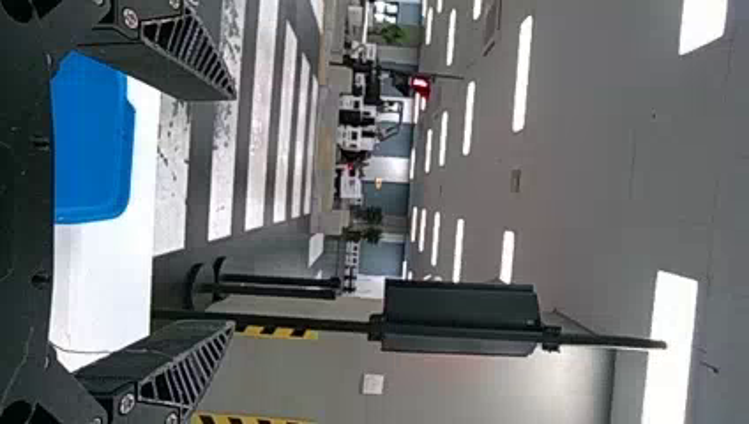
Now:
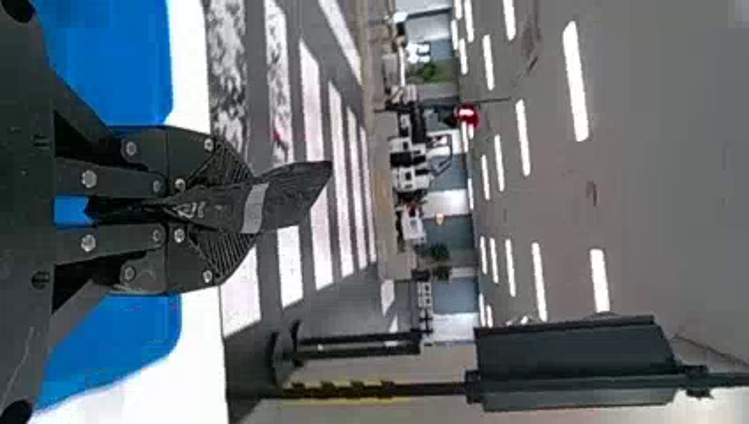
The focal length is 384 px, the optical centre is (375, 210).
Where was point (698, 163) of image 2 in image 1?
[601, 167]
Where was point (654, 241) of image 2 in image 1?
[555, 229]
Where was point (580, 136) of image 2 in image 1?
[516, 127]
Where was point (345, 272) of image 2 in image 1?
[276, 219]
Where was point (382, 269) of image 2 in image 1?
[314, 222]
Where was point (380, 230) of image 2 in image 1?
[318, 184]
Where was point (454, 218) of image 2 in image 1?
[393, 184]
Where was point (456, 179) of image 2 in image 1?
[401, 147]
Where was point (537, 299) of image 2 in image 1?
[454, 271]
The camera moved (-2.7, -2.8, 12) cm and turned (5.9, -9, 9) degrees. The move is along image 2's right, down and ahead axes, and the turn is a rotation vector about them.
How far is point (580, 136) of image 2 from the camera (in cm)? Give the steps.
Same point in image 1: (516, 127)
Lens distortion: small
With the camera's turn undone = (516, 127) rotated by (-5.9, 9, -9) degrees = (572, 136)
Parallax in x = 572 − 580 = -8 px, too small to triangulate
Depth by eye ≈ 403.0 cm
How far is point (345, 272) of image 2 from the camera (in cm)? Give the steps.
Same point in image 1: (276, 219)
Lens distortion: small
With the camera's turn undone = (276, 219) rotated by (-5.9, 9, -9) degrees = (343, 268)
Parallax in y = 268 − 272 = -4 px, too small to triangulate
Depth by eye ≈ 422.9 cm
